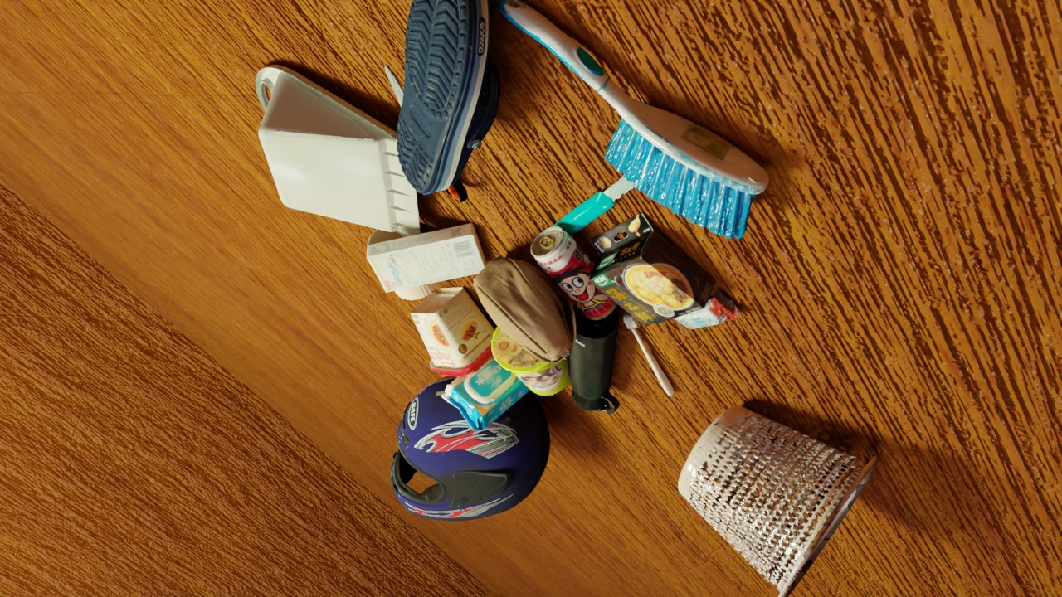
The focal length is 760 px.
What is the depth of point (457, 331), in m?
1.21
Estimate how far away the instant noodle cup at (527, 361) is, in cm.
118.6
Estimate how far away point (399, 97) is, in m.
0.90
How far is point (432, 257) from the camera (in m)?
1.09
